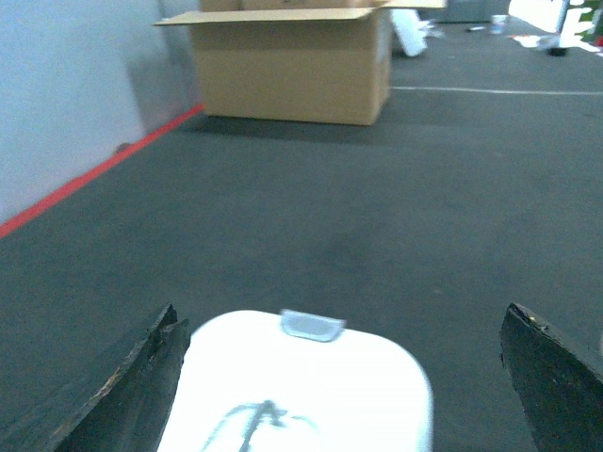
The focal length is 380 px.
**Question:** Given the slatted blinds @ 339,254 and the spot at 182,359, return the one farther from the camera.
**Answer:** I don't see any slatted blinds in this image.

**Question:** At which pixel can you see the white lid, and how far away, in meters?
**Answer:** 301,386, 0.335 meters

